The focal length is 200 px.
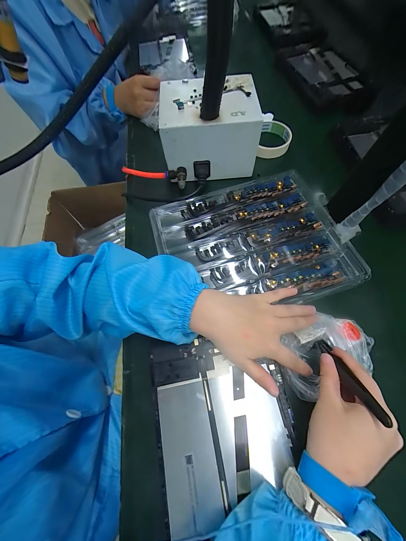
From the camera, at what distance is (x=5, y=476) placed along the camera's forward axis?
0.593 feet

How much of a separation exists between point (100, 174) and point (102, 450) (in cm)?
78.9

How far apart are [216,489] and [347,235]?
14.35 inches

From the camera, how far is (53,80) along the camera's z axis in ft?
1.514

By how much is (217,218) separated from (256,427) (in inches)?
11.30

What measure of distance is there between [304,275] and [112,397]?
38.8 centimetres

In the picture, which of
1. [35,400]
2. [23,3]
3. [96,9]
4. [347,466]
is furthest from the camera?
[96,9]

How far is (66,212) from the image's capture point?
27.38 inches

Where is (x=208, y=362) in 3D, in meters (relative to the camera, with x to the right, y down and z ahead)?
(0.007, 0.111, 0.247)

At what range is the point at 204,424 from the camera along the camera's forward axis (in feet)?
0.741

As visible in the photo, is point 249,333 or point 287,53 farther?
point 287,53

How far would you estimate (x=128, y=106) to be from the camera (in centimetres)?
46.3

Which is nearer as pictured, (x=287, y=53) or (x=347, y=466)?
(x=347, y=466)

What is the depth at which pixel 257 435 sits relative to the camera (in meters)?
0.217

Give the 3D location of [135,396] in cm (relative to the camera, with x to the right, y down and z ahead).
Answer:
(-8.7, 16.2, 26.1)

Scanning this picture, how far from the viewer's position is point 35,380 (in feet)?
0.806

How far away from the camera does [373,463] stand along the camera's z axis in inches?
6.62

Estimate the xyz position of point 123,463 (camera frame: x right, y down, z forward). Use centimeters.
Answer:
(-9.3, 22.4, 23.6)

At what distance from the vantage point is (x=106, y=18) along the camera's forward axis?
522 mm

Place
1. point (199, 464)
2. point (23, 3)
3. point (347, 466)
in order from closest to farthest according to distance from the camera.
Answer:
point (347, 466) < point (199, 464) < point (23, 3)

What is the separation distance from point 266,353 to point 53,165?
1596mm

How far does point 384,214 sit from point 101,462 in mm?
615
